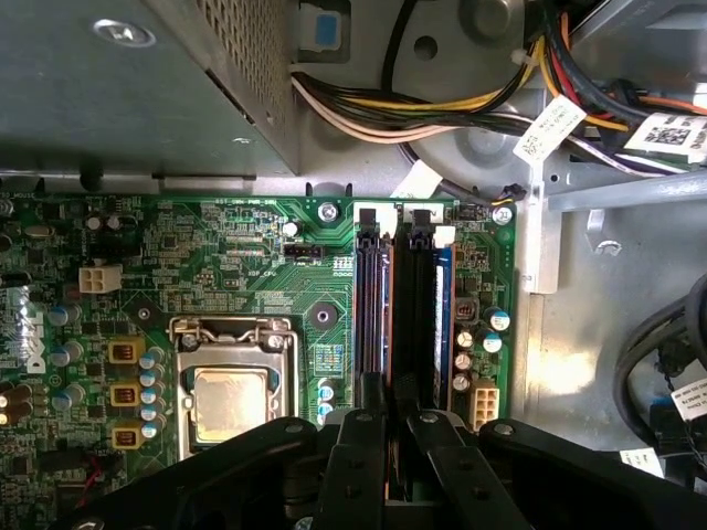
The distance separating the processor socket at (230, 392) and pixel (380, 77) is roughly 146 millimetres.
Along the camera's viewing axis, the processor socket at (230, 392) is 181 millimetres out.
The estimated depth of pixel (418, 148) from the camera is 186 millimetres.
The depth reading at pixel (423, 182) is 181 millimetres.
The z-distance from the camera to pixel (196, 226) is 179 millimetres.
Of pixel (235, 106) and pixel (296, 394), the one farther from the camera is pixel (296, 394).
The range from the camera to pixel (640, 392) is 206 millimetres.
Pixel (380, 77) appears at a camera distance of 184 millimetres.
